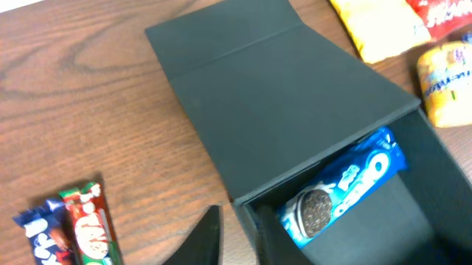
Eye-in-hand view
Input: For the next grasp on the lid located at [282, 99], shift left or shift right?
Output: Right.
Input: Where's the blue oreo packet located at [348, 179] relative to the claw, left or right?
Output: Right.
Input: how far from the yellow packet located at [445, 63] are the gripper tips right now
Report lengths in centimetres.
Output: 33.0 centimetres.
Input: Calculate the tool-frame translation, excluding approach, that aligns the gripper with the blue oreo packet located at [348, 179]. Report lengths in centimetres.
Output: 11.4 centimetres to the right, 7.9 centimetres down.
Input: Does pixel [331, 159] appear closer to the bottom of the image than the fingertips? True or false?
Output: False.
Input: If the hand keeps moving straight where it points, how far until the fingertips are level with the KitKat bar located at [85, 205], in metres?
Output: 0.107 metres.
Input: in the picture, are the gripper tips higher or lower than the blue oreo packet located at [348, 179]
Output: Lower.
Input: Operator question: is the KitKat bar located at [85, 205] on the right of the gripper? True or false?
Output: False.
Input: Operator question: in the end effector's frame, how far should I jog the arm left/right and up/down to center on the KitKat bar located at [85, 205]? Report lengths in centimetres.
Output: 14.9 centimetres to the left, 9.5 centimetres down.
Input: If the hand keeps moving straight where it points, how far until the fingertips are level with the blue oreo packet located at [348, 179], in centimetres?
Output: 12.7 centimetres.
